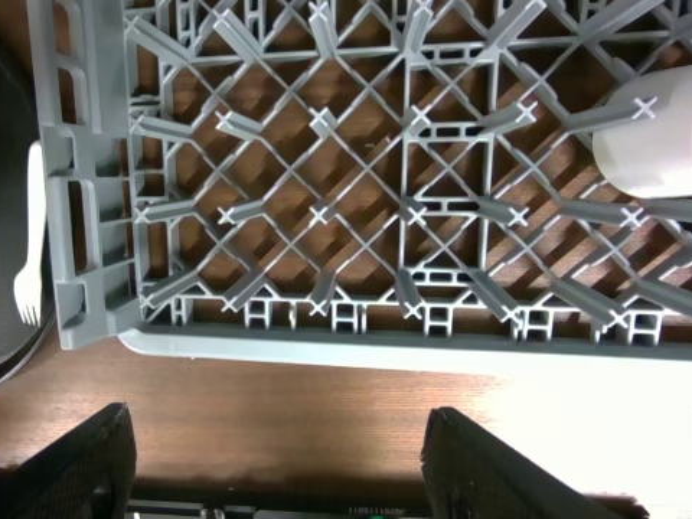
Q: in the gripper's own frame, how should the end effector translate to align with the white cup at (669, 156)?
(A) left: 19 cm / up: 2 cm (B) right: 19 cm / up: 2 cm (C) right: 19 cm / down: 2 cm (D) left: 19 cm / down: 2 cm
(B)
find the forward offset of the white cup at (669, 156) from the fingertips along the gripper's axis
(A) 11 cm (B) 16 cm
(B)
